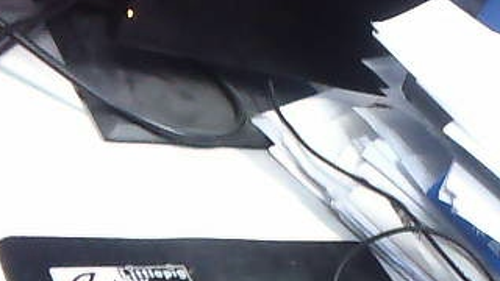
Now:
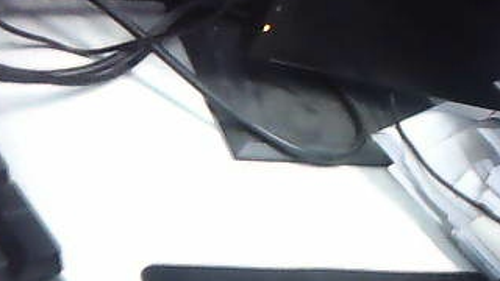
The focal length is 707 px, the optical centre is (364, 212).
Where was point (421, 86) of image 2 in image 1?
[297, 72]
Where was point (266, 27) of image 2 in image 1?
[129, 13]
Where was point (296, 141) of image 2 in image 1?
[170, 124]
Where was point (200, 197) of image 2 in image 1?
[66, 176]
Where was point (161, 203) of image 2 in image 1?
[23, 181]
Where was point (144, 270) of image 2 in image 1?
out of view
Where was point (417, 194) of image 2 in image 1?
[298, 171]
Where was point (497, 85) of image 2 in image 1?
[364, 62]
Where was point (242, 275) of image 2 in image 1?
[106, 245]
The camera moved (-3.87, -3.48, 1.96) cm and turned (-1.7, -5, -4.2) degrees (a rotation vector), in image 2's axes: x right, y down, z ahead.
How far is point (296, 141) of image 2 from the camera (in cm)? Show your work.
In image 1: (170, 124)
Lens distortion: small
With the camera's turn undone = (170, 124) rotated by (1.7, 5, 4.2) degrees = (242, 93)
Disparity in x = 242 - 296 = -54 px
Pixels from centre = 242 - 364 = -122 px
Depth = (focal length × move right - pixels from centre × move ahead) / disparity = (707 × (-3.87) - (-122) × 1.96) / (-54) = (-2736.09 - (-239.12)) / (-54) = -2496.97 / (-54) = 46.2 cm
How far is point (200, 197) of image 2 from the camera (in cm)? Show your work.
In image 1: (66, 176)
Lens distortion: small
With the camera's turn undone = (66, 176) rotated by (1.7, 5, 4.2) degrees = (140, 138)
Disparity in x = 140 - 200 = -60 px
Pixels from centre = 140 - 364 = -224 px
Depth = (focal length × move right - pixels from centre × move ahead) / disparity = (707 × (-3.87) - (-224) × 1.96) / (-60) = (-2736.09 - (-439.04)) / (-60) = -2297.05 / (-60) = 38.3 cm
